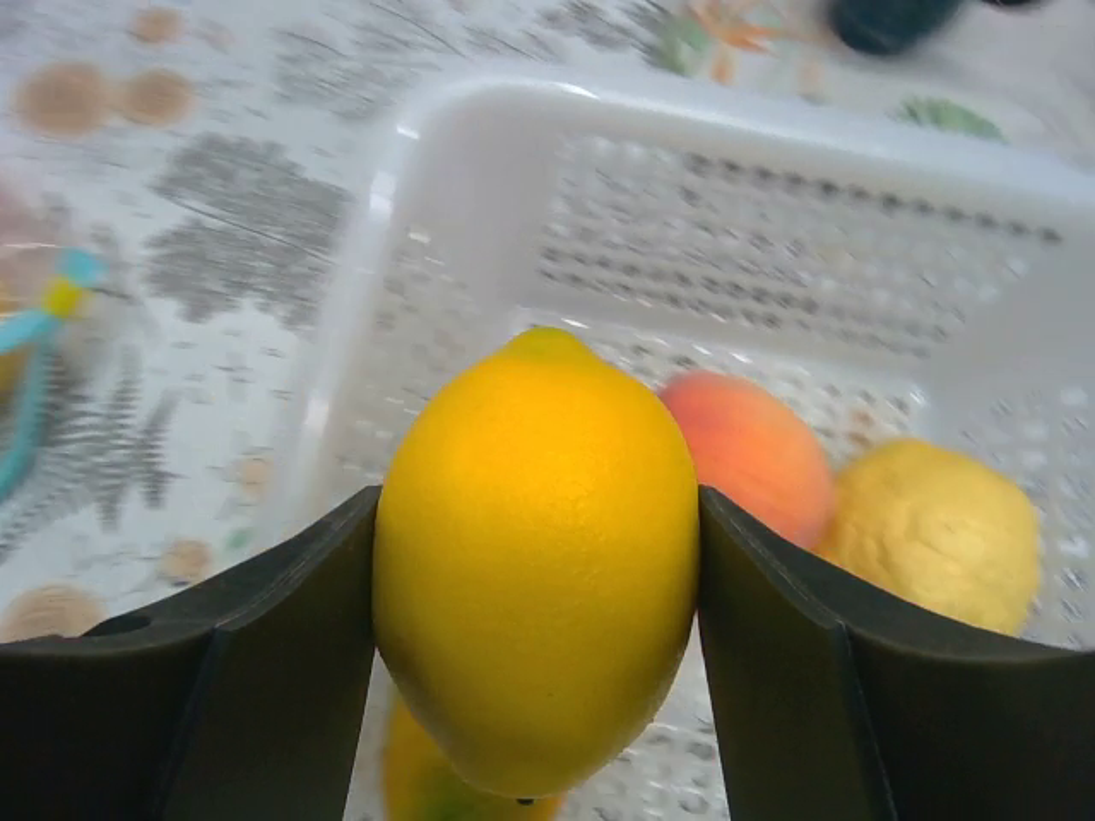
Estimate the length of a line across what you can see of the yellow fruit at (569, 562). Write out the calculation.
True size ~ 5.9 cm
Endpoints: (375, 562), (697, 562)
Size in pixels = 697 - 375 = 322 px
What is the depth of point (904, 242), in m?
0.219
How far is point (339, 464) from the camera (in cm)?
18.3
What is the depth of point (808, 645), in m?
0.079
